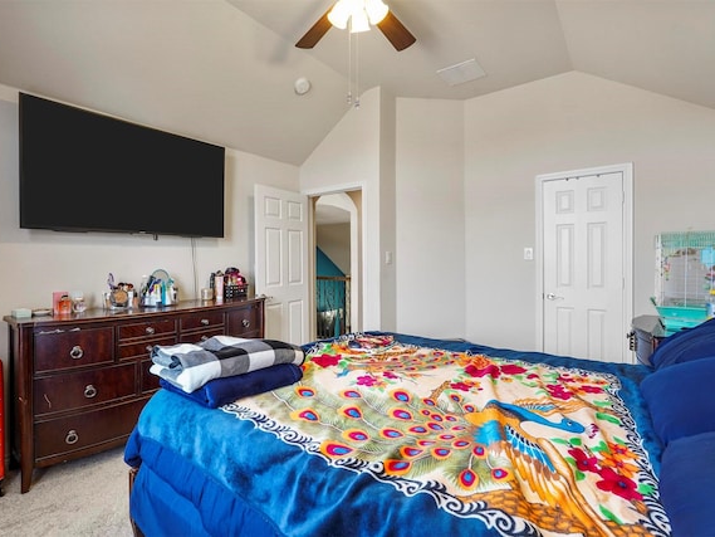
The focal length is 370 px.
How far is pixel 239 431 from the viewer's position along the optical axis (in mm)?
1098

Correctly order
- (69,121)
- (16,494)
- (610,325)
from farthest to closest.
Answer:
(610,325) → (69,121) → (16,494)

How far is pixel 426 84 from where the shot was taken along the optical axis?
3.57 m

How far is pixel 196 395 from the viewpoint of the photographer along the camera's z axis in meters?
1.27

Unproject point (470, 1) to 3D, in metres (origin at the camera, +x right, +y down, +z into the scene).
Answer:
(0.72, -1.71, 2.39)

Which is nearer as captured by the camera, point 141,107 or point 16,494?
point 16,494

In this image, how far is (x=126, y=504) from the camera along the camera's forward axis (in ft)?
6.09

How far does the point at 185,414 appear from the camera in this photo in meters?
1.25

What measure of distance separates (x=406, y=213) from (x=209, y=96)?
2.10 metres

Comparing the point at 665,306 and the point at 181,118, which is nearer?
the point at 665,306

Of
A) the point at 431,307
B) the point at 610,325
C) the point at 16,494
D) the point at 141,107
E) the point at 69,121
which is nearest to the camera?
the point at 16,494

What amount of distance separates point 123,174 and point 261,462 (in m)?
2.51

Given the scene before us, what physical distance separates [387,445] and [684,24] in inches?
105

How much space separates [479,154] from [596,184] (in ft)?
3.60

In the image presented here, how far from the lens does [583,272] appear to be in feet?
11.0

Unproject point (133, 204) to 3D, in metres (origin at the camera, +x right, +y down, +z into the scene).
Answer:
(-1.69, -0.48, 2.71)

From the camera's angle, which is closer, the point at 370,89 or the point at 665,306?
the point at 665,306

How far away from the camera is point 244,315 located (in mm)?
3131

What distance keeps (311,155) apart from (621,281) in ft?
10.7

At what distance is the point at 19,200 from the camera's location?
2.24m

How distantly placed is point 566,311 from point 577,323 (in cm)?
14

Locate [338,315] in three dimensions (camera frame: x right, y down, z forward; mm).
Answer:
(-323, 778, 6176)

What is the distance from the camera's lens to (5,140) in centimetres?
221
